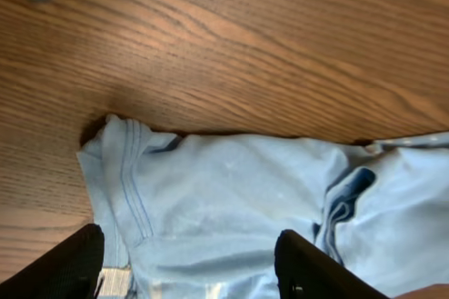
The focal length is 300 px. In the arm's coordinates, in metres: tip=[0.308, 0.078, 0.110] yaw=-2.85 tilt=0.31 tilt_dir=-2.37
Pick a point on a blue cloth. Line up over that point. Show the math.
Blue cloth: at (200, 197)
Where the gripper would land: (144, 133)
Error right in the picture ≈ 0.041 m
Error up in the picture ≈ -0.057 m
Picture right, in the arm's axes = (cos(yaw), sin(yaw)) = (cos(-2.85), sin(-2.85)) = (-0.958, -0.287)
Picture up, in the arm's axes = (-sin(yaw), cos(yaw)) = (0.287, -0.958)
Move = error right · picture right + error up · picture up = 0.041 · (-0.958, -0.287) + (-0.057) · (0.287, -0.958) = (-0.056, 0.043) m
Target = tip + move = (0.308, 0.078) + (-0.056, 0.043) = (0.252, 0.121) m
Length of the move = √((-0.056)² + 0.043²) = 0.071 m
Lined up before the move (within 0.02 m)? 0.071 ≥ 0.02, so no
